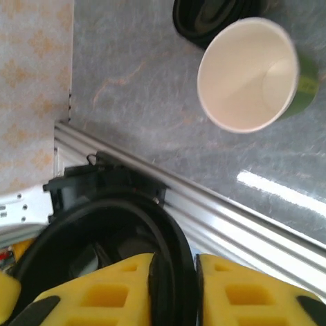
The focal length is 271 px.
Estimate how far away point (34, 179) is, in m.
0.709
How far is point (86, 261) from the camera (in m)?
0.137
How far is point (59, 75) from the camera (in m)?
0.670
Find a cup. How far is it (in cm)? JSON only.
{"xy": [248, 72], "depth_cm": 28.5}
